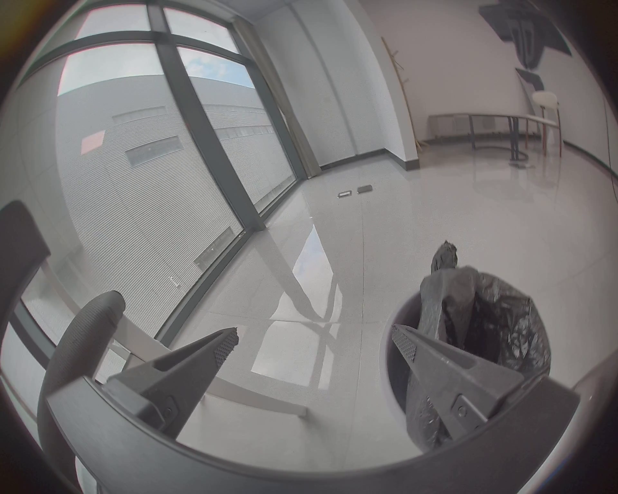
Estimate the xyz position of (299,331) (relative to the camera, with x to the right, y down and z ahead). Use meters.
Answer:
(-0.035, 0.270, 0.495)

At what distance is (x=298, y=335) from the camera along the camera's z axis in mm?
486

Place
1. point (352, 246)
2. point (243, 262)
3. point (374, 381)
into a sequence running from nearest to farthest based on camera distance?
point (374, 381) → point (352, 246) → point (243, 262)

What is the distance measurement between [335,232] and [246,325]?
2.052ft

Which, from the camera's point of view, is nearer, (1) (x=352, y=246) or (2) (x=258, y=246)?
(1) (x=352, y=246)

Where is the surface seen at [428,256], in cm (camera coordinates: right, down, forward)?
(42.4, 3.5, 52.0)

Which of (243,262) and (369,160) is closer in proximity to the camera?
(243,262)

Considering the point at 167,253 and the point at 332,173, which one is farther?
the point at 332,173

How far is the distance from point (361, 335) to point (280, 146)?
8.168ft

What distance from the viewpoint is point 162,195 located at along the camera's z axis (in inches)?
30.22

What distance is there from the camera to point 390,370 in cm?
15.4

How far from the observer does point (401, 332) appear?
76 mm

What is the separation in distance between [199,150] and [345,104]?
2060mm

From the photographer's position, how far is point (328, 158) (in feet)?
8.011

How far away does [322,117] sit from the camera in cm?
206.0

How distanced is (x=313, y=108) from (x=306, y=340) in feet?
9.071

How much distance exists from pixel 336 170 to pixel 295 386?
2.463 meters

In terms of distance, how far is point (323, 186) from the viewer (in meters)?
1.764

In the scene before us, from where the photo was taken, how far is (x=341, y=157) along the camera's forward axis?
2.391 metres

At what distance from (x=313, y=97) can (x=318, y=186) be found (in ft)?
4.772

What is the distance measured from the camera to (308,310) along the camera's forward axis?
555mm

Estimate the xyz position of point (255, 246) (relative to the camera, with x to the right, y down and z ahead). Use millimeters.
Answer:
(-389, -4, 1154)

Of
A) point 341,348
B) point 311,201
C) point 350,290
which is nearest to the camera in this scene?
point 341,348
